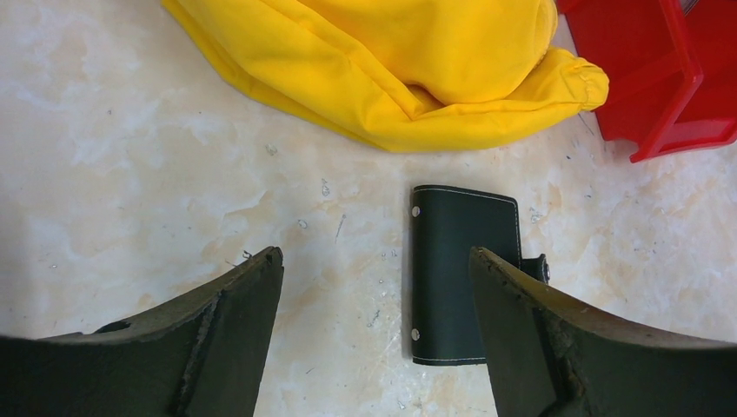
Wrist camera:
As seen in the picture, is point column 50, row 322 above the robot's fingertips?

no

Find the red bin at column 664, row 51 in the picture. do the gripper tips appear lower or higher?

lower

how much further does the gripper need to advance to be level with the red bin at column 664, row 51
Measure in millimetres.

155 millimetres

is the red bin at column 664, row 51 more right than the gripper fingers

yes

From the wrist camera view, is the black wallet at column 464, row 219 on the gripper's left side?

no

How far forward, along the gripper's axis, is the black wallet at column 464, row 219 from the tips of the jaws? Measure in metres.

0.063 metres

